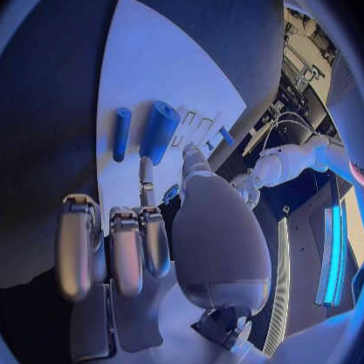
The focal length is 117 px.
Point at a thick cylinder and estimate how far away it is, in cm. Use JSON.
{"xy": [160, 130], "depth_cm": 12.3}
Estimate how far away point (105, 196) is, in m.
0.184
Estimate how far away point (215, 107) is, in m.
0.196
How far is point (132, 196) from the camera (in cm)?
25.7
